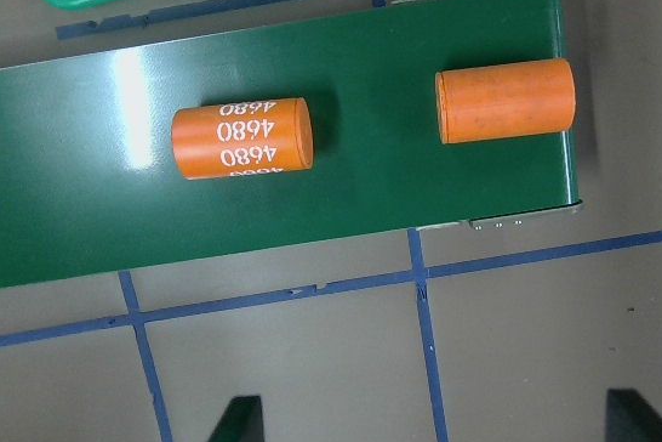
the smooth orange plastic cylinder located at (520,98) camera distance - 34.7 centimeters
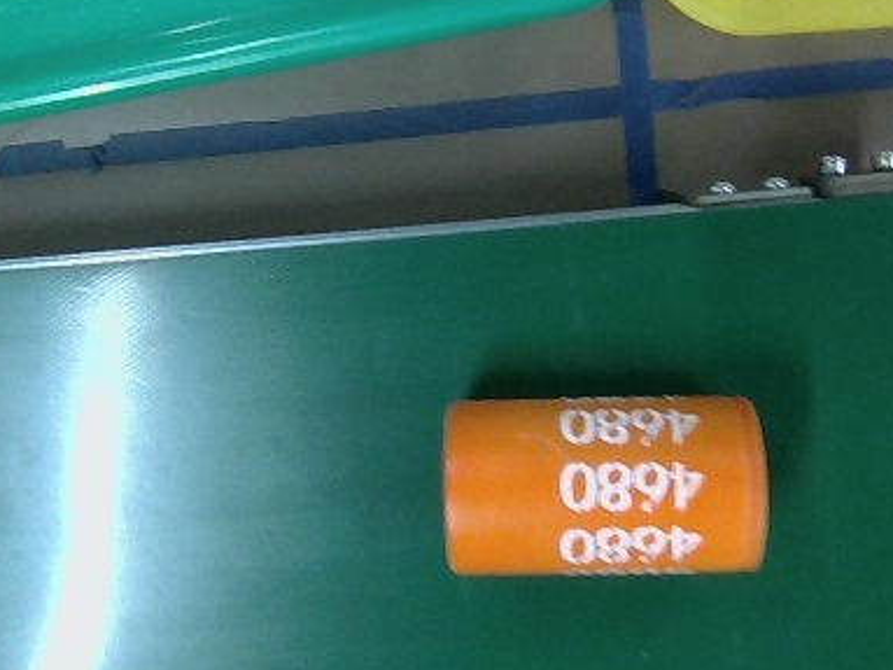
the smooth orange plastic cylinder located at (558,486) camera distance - 27.4 centimeters
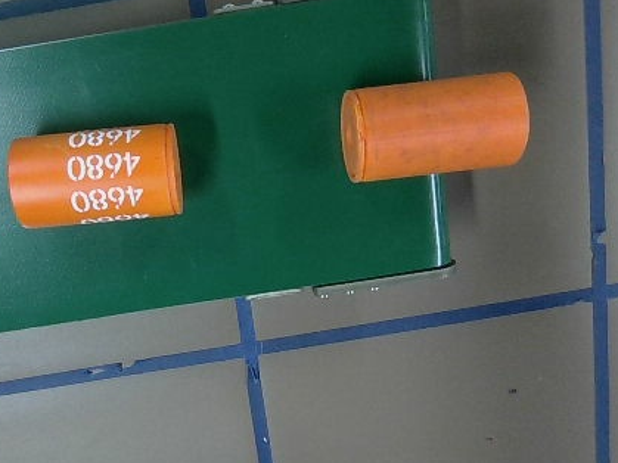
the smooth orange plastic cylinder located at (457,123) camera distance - 32.6 centimeters
